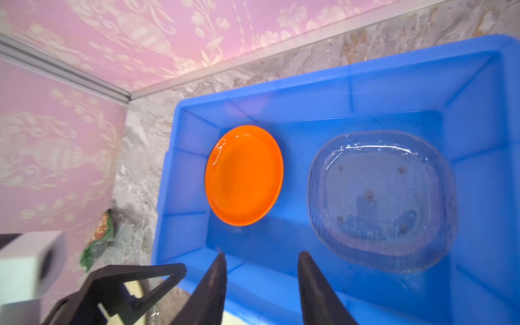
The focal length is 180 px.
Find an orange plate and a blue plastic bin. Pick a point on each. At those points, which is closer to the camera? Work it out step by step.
Orange plate: at (244, 167), depth ~ 30.4 cm
Blue plastic bin: at (443, 94), depth ~ 18.0 cm
Compare the depths: 18.0 < 30.4
Answer: blue plastic bin
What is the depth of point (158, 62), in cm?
45.1
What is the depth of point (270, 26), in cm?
32.5
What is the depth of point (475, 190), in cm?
15.0
